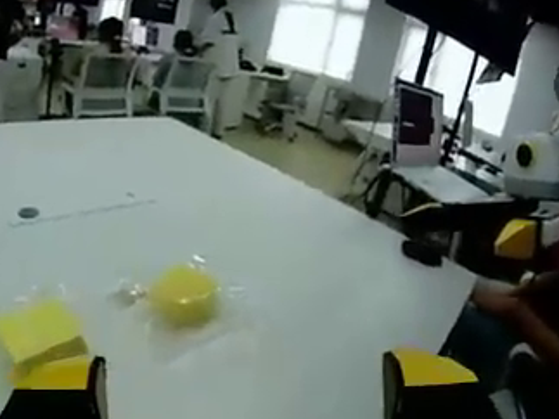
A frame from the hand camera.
**Which one is less deep in the scene, the square block near 37,333 or the round block near 184,291?**
the square block

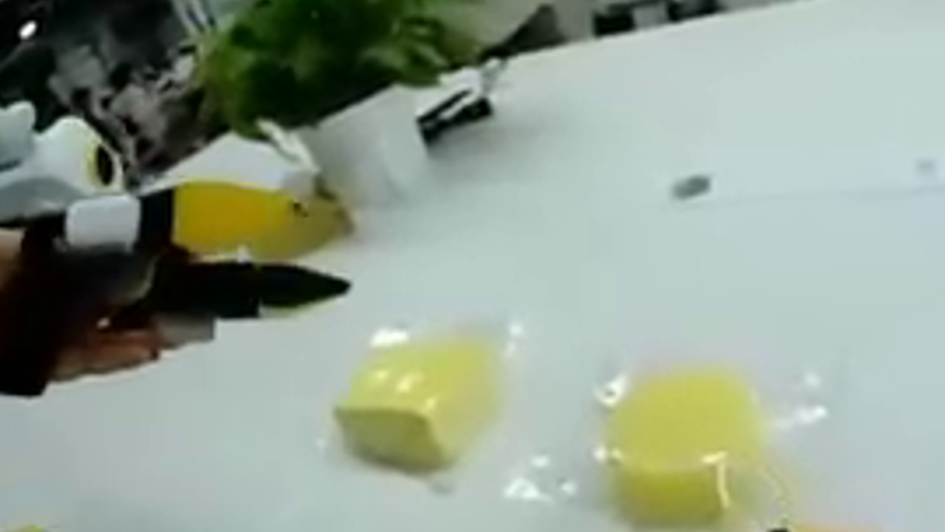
**Which one is less deep in the scene, the potted plant or the round block near 684,442?**
the round block

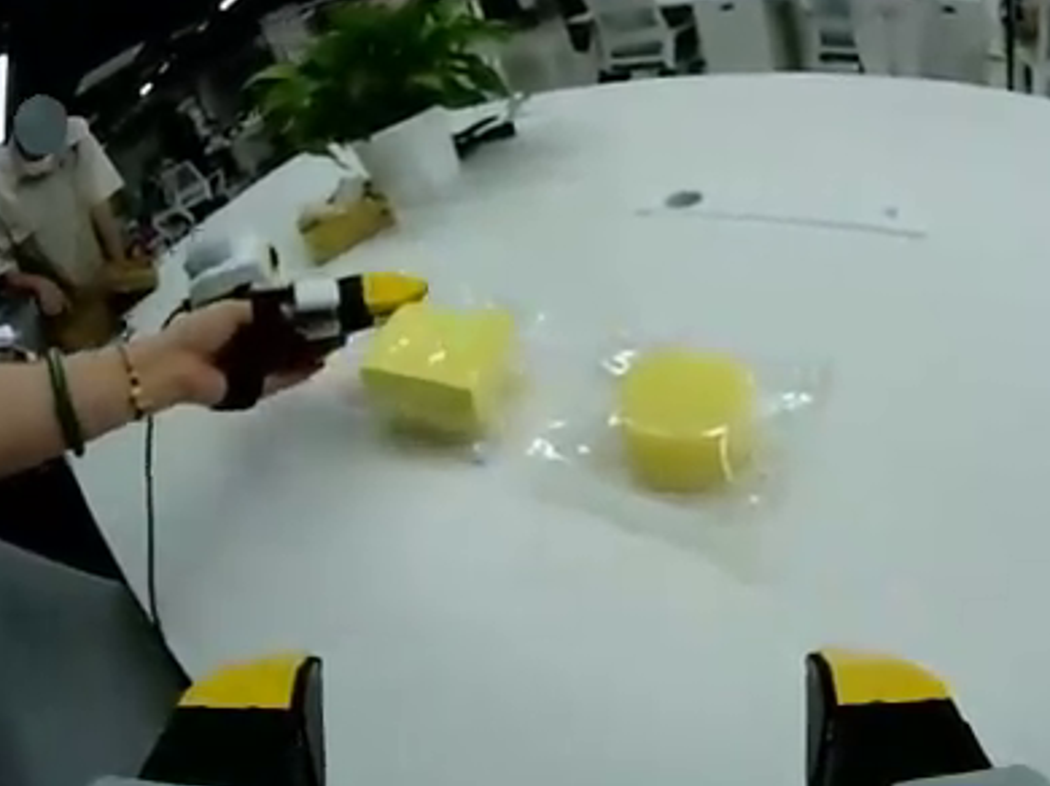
**Which one is less deep in the scene, the potted plant or the square block near 442,367?**
the square block

